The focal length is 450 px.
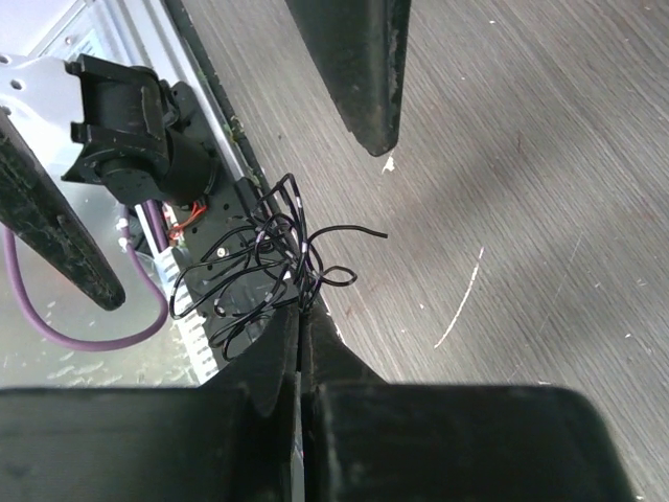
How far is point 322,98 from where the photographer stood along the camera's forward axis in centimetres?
39.3

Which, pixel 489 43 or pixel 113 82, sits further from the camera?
pixel 489 43

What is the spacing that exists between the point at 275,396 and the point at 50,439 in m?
0.043

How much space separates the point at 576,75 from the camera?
0.318m

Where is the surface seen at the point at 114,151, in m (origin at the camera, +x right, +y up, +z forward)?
(-0.150, 0.068, 0.299)

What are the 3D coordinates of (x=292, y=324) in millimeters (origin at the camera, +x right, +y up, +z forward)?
(-11, -19, 118)

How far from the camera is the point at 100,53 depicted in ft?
1.682

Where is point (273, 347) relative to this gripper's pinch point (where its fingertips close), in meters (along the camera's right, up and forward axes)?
(-0.002, -0.001, -0.049)

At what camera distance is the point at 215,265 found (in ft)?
1.329

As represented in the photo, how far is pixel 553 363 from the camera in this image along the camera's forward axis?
30.2cm

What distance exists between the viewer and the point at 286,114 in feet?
1.329

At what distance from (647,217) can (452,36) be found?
189 mm

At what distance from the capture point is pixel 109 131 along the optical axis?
29.5cm

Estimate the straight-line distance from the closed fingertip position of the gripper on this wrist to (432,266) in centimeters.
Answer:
20.9

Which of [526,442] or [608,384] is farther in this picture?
[608,384]

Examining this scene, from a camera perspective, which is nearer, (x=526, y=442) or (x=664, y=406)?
(x=526, y=442)

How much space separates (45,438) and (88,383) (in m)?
0.503

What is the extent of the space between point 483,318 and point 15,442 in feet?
1.048

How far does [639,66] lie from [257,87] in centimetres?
29.6

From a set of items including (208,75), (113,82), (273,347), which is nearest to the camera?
(273,347)

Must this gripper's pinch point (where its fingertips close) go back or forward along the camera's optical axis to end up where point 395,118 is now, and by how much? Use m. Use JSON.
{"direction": "back", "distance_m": 0.023}

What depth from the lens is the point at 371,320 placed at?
35.2 cm

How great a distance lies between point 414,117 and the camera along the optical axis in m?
0.359

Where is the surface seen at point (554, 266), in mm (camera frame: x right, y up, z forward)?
(146, -10, 309)

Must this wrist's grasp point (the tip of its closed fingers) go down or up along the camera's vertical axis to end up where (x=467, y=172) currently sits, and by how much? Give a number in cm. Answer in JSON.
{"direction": "up", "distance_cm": 7.8}

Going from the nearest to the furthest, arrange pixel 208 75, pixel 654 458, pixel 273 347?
pixel 273 347 → pixel 654 458 → pixel 208 75

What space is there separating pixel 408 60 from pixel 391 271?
0.557 ft
